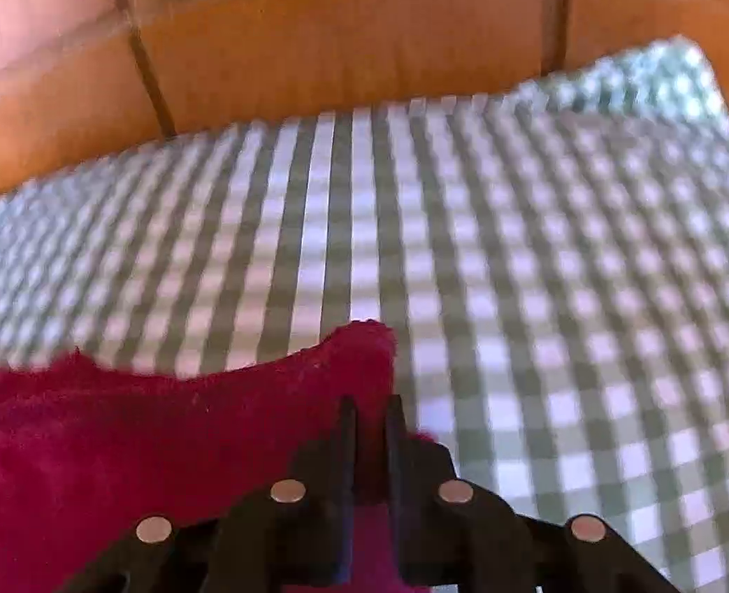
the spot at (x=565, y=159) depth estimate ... 301 millimetres.
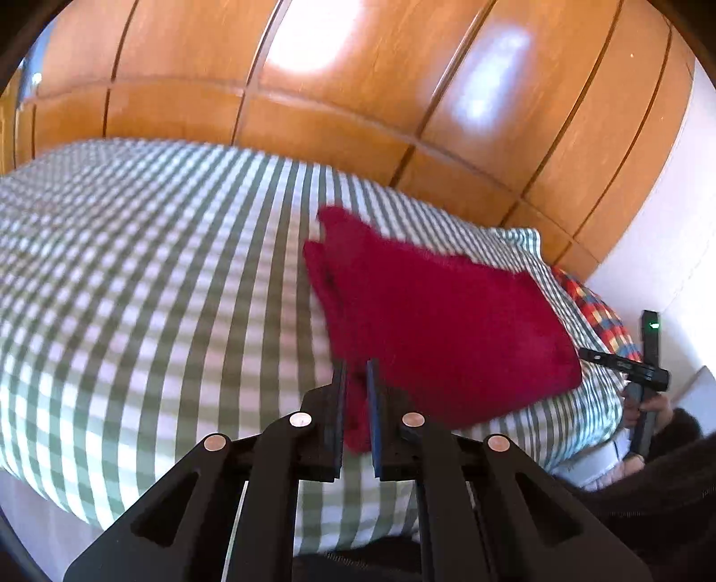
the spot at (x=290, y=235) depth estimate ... 345 millimetres.
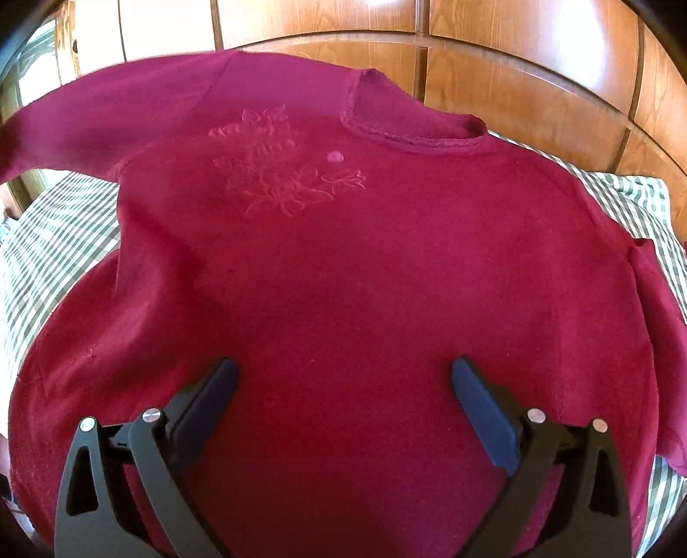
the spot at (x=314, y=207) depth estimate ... 139 millimetres.
